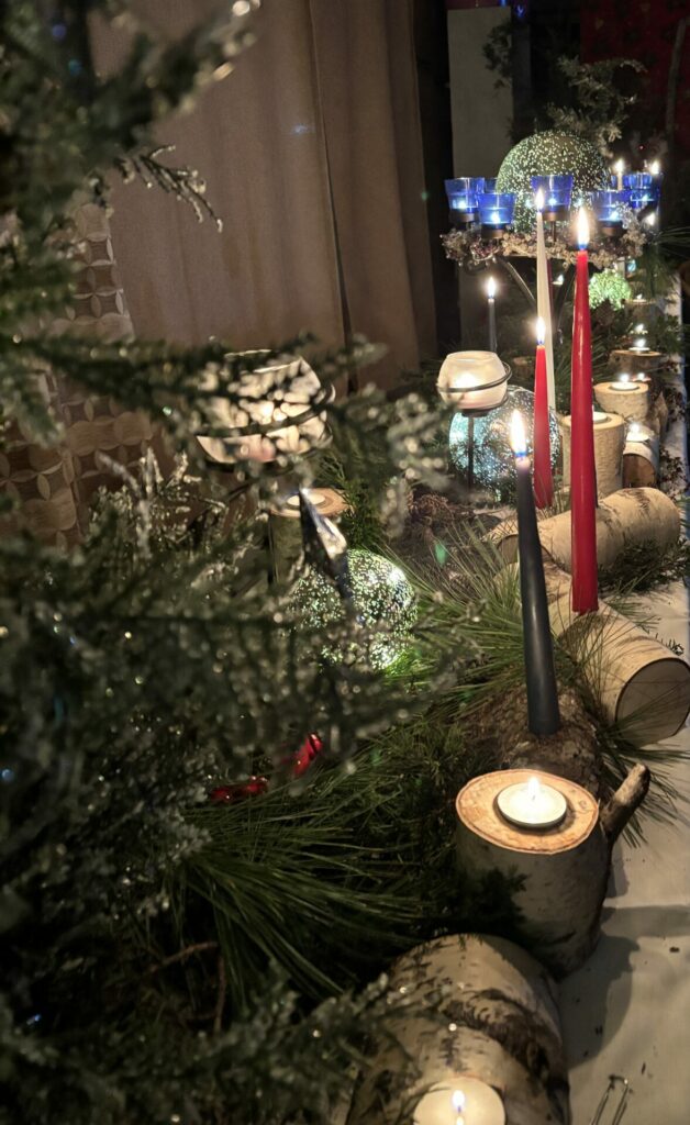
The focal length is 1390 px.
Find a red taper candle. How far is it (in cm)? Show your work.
Pixel: (581, 440)
Endpoints: (581, 207), (585, 612)
Apparent size = sqrt((585 - 581)^2 + (612 - 207)^2) = 405 px
Physical size ≈ 28.1 cm
Depth = focal length * physical size / apparent size = 1390 * 28.1 / 405 = 96.4 cm
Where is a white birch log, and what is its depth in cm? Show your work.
Pixel: (548, 858)
Endpoints: (508, 770), (589, 953)
Apparent size = sqrt((589 - 508)^2 + (953 - 770)^2) = 200 px
Physical size ≈ 10.8 cm
Depth = focal length * physical size / apparent size = 1390 * 10.8 / 200 = 75.1 cm
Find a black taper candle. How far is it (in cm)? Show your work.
Pixel: (534, 611)
Endpoints: (518, 449), (545, 733)
Apparent size = sqrt((545 - 518)^2 + (733 - 449)^2) = 285 px
Physical size ≈ 16.7 cm
Depth = focal length * physical size / apparent size = 1390 * 16.7 / 285 = 81.4 cm
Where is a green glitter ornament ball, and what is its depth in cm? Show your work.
Pixel: (369, 603)
Endpoints: (300, 578), (409, 628)
Apparent size = sqrt((409 - 300)^2 + (628 - 578)^2) = 120 px
Physical size ≈ 7.7 cm
Depth = focal length * physical size / apparent size = 1390 * 7.7 / 120 = 89.2 cm
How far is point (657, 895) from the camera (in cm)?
82.8
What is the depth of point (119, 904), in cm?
63.9
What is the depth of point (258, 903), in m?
0.74
